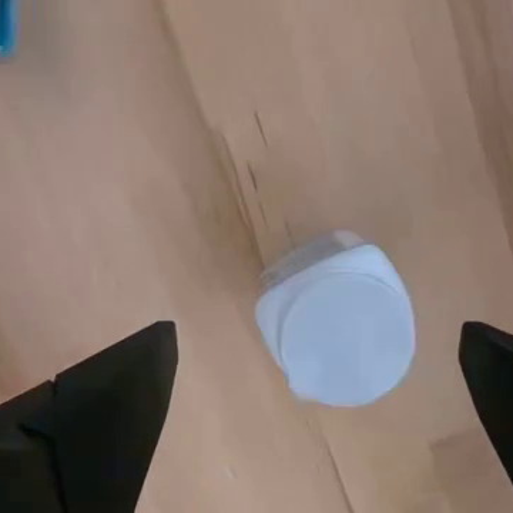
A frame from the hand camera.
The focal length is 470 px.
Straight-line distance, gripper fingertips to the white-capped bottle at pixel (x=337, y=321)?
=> 22 millimetres
